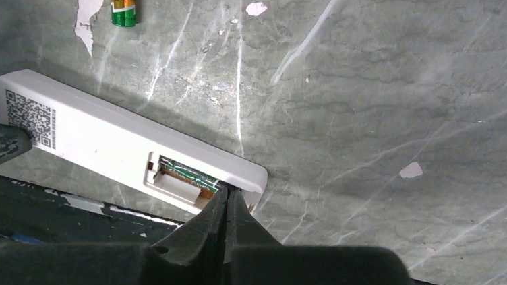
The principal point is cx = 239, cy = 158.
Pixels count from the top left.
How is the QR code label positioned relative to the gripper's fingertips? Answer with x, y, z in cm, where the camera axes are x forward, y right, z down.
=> (0.2, -10.3, -4.1)
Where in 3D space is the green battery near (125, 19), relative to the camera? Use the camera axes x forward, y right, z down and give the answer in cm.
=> (13.1, -5.1, -6.2)
